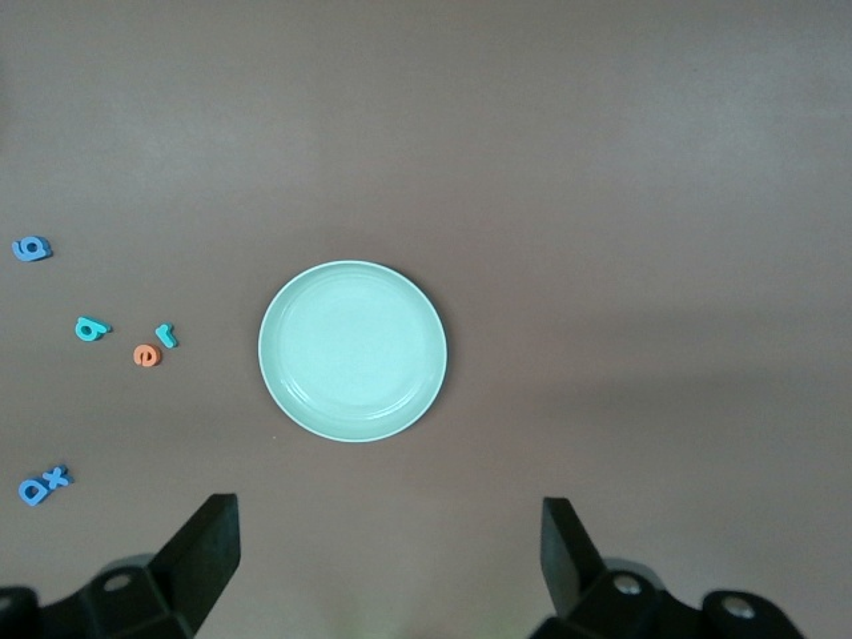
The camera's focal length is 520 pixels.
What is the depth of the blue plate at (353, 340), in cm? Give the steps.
Physical size ≈ 19.8 cm
Edge pixels: (258, 351), (446, 351)
Size in the image = 446 − 258 = 188 px
Depth = focal length × physical size / size in the image = 520 × 19.8 / 188 = 54.8 cm
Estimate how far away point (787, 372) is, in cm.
56.3
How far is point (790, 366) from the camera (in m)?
0.56
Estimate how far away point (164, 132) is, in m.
0.52
